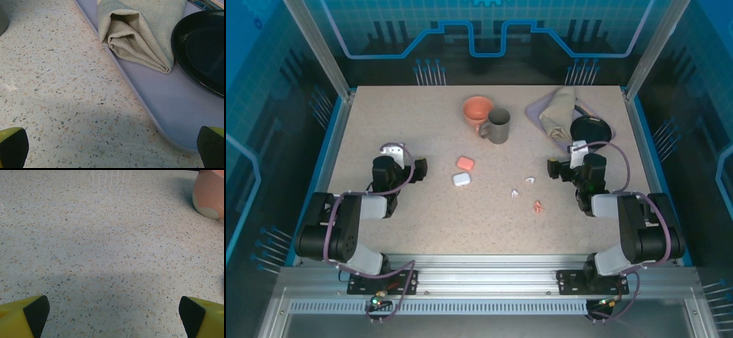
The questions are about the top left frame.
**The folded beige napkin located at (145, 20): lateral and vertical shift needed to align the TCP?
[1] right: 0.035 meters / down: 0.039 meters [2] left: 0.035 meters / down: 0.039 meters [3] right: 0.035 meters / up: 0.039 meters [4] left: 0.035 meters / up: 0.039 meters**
3

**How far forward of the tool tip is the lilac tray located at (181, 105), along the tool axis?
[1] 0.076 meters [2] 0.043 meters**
1

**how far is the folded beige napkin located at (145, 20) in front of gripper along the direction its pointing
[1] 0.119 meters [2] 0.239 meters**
1

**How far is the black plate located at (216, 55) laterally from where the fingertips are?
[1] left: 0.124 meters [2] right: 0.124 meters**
2

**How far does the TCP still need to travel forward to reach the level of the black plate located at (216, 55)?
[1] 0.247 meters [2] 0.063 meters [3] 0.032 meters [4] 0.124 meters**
4

